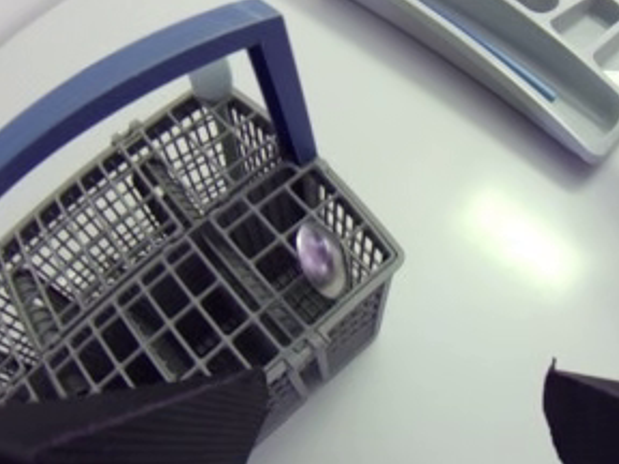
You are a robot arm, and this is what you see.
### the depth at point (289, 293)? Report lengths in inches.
Approximately 8 in

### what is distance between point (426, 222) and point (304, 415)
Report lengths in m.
Approximately 0.16 m

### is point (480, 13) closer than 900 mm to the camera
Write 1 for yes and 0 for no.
1

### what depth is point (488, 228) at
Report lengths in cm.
Approximately 34 cm

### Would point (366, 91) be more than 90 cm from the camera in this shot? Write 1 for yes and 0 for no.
0

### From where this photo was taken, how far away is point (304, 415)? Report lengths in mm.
Approximately 286 mm

